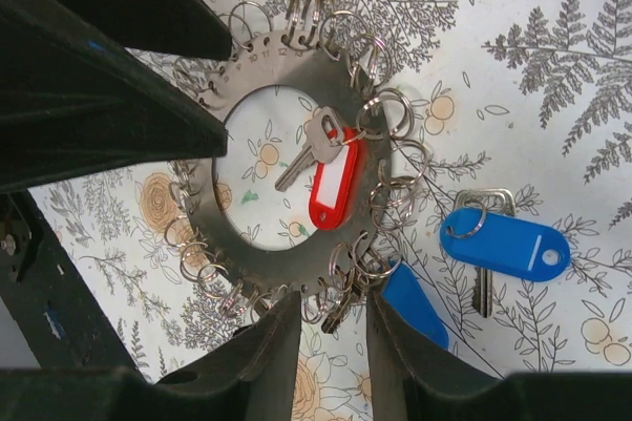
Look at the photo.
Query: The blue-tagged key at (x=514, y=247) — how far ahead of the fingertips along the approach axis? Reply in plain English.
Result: The blue-tagged key at (x=514, y=247): 0.8 inches.
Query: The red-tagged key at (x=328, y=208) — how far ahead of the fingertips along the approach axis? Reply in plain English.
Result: The red-tagged key at (x=328, y=208): 2.3 inches.
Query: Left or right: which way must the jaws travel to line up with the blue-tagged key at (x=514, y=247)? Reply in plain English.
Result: My answer: right.
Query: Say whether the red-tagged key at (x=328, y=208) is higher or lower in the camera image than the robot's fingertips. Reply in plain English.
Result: In the camera image, the red-tagged key at (x=328, y=208) appears higher than the robot's fingertips.
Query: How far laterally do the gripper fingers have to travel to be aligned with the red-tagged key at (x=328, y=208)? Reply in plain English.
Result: Something like 0.1 inches left.
